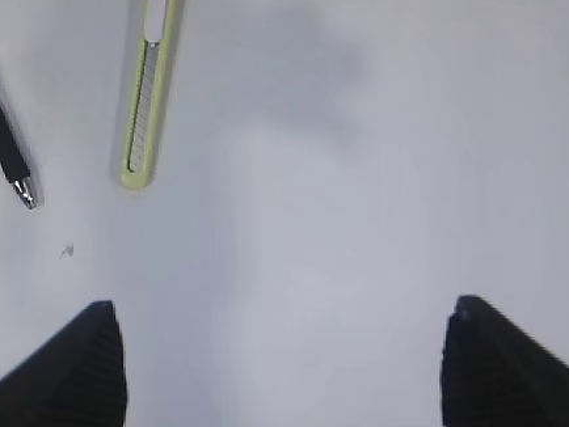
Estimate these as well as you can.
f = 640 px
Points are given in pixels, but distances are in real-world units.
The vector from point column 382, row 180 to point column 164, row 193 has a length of 11 centimetres.
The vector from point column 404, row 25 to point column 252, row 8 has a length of 8 centimetres.
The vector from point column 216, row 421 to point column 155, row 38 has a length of 20 centimetres.
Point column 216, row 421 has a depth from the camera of 35 centimetres.
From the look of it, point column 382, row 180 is 33 centimetres from the camera.
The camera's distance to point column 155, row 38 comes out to 32 centimetres.
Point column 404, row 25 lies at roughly 33 centimetres from the camera.
